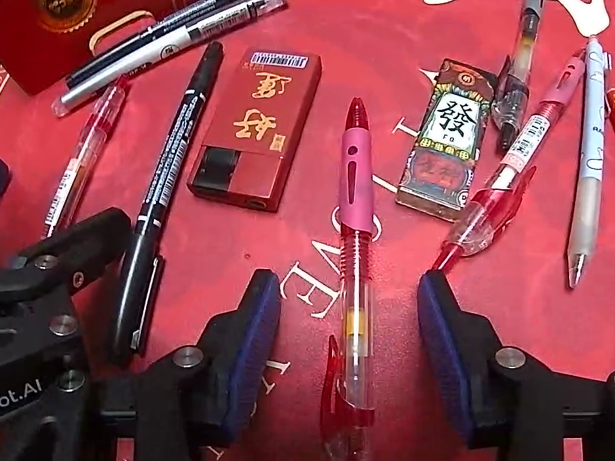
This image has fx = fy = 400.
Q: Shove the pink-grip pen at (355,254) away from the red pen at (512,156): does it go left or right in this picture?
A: left
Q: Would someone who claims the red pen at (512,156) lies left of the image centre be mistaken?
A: yes
